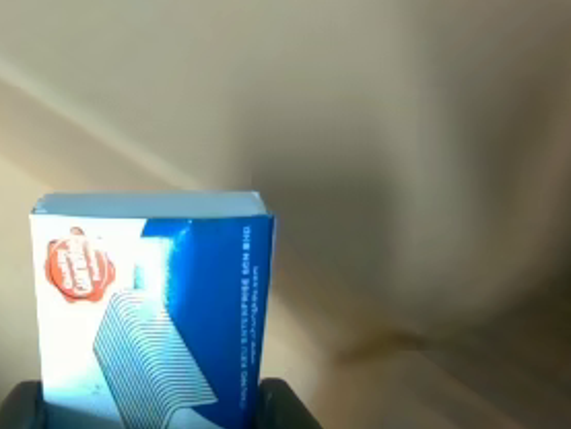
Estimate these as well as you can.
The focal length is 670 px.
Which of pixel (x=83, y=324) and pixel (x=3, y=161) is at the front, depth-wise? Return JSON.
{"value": "pixel (x=83, y=324)"}
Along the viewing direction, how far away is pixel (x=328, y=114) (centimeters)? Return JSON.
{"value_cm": 18.5}
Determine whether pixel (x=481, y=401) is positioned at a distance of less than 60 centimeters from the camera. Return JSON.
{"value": true}
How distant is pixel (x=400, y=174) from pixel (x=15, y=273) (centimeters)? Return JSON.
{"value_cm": 15.0}
